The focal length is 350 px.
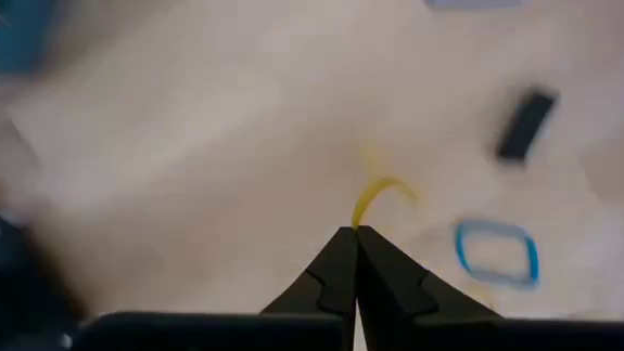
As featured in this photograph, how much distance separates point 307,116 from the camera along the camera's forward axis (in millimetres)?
255

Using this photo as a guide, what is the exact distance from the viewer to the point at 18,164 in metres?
0.263

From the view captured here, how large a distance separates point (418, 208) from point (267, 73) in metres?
0.148

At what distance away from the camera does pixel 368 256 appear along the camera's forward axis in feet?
0.273

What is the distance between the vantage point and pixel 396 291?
0.215 feet

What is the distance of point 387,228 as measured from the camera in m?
0.265

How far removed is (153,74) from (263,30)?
0.085 metres

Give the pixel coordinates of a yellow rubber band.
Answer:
[367,196]

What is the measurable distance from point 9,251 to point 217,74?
0.202 metres

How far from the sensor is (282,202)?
0.865 ft

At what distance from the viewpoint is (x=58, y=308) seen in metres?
0.262

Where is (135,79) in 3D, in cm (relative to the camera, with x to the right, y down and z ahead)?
(-12.8, -6.9, 25.3)

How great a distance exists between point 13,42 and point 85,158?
85 millimetres

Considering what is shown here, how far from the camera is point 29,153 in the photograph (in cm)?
26.2

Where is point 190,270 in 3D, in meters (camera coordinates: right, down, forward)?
(-0.095, 0.075, 0.273)

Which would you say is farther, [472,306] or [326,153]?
[326,153]

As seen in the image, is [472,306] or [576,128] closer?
[472,306]
